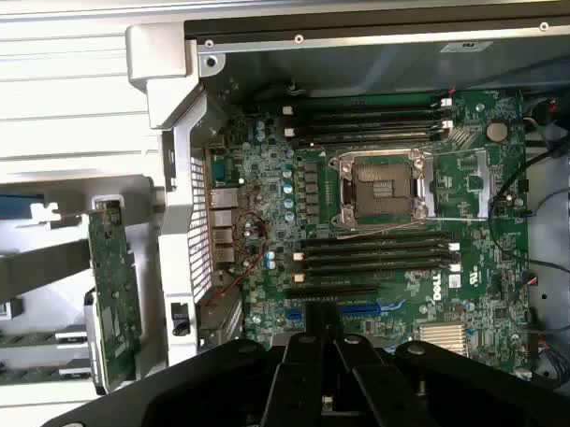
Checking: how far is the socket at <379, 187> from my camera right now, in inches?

~13.9 inches

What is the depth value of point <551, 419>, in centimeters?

~7.4 centimeters

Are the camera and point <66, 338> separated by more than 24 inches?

no

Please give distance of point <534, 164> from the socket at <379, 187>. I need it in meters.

~0.168 meters

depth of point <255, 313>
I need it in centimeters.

~36.6 centimeters

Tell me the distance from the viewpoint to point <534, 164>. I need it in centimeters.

~36.9 centimeters

